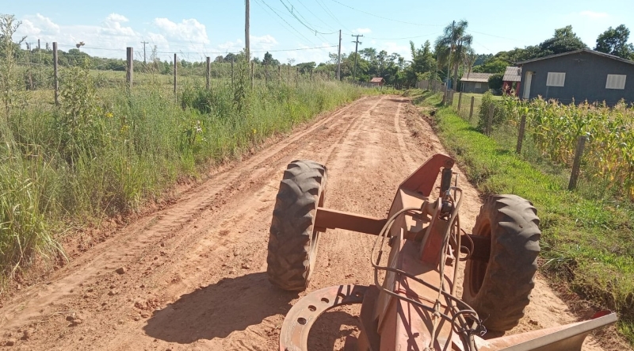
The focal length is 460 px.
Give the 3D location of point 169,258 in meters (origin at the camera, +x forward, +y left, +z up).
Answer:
(5.12, 1.63, -0.92)

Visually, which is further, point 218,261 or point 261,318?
point 218,261

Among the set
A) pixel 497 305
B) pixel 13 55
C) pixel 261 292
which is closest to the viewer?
pixel 497 305

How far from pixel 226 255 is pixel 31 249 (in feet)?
6.44

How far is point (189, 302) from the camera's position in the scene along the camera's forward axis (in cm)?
425

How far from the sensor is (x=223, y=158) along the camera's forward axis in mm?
9836

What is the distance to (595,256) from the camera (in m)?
5.64

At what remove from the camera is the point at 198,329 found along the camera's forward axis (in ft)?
12.5

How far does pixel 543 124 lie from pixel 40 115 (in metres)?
12.7

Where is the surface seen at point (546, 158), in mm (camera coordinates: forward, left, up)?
(12273, -6089, 442)

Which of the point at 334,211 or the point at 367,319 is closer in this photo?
the point at 367,319

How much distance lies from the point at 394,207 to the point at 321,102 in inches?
722

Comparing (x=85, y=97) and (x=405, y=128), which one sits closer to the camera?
(x=85, y=97)

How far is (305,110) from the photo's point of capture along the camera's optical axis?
18.3 metres

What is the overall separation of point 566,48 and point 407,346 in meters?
75.6

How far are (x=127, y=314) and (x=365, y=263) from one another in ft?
8.49

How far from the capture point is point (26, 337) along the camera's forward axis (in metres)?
3.61

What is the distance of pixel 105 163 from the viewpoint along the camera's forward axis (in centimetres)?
633

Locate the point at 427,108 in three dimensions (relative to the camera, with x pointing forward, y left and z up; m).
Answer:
(29.03, -6.94, 4.18)

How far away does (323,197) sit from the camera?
500 centimetres

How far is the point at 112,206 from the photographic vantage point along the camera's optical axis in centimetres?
627

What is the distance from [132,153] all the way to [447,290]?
5656 mm

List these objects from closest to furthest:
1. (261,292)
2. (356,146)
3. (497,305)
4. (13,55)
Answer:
(497,305)
(261,292)
(13,55)
(356,146)
